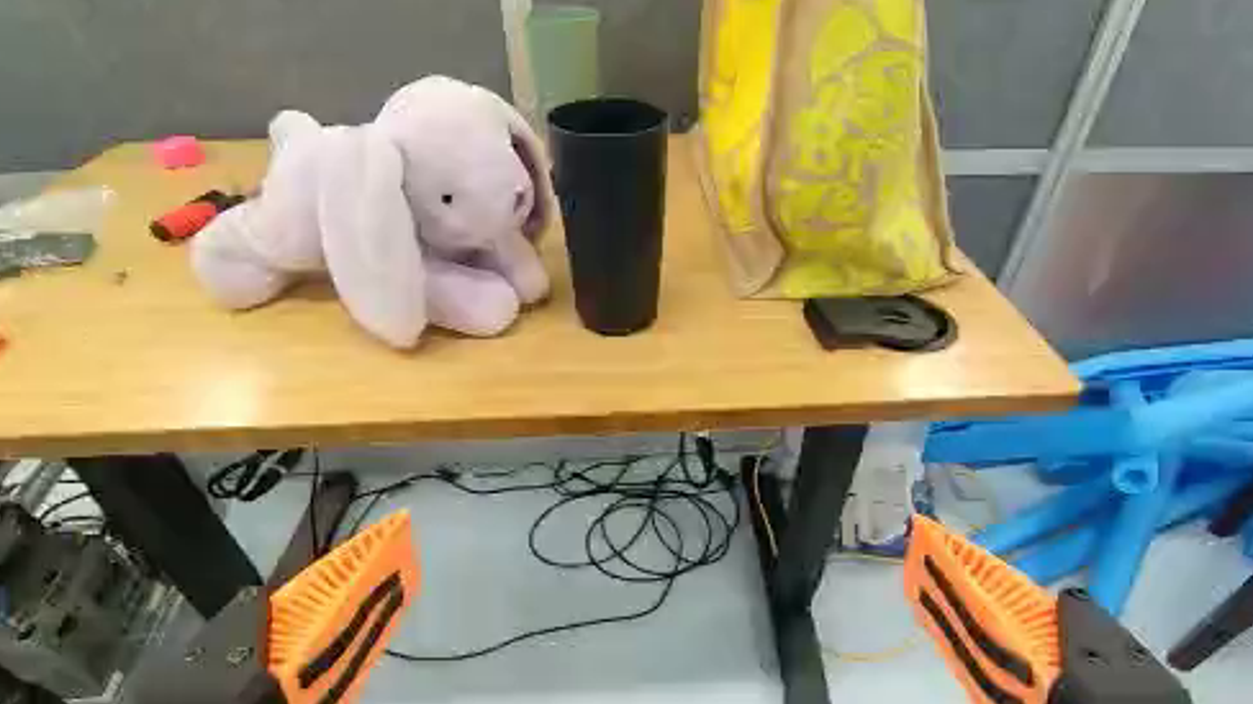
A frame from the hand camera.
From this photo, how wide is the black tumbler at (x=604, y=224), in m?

0.074 m

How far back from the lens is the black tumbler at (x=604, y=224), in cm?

44.4 cm

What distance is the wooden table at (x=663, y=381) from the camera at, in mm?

469 mm

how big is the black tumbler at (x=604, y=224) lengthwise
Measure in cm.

18.1 cm

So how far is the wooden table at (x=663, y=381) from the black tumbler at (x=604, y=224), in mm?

123 mm

